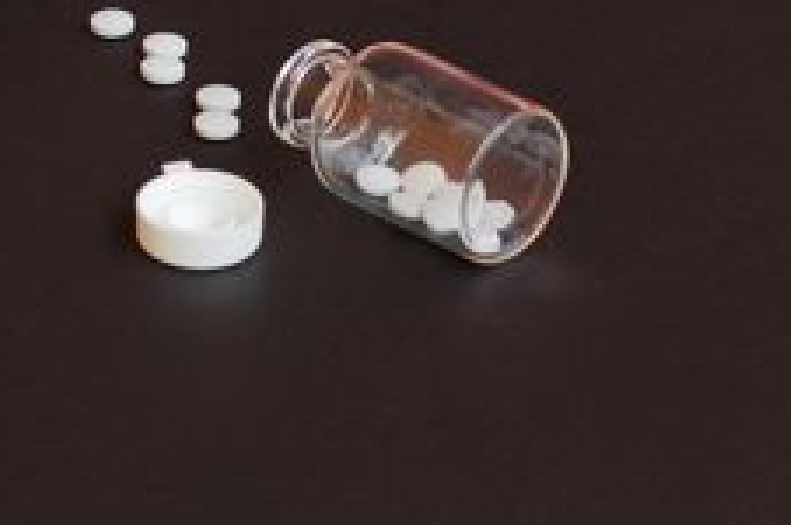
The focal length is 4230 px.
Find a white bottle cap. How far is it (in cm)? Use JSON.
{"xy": [201, 218], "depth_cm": 70.6}
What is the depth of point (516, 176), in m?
0.714
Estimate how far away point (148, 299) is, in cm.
69.3
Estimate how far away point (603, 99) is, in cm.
74.1
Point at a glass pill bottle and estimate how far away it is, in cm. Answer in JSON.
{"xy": [425, 145], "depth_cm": 72.3}
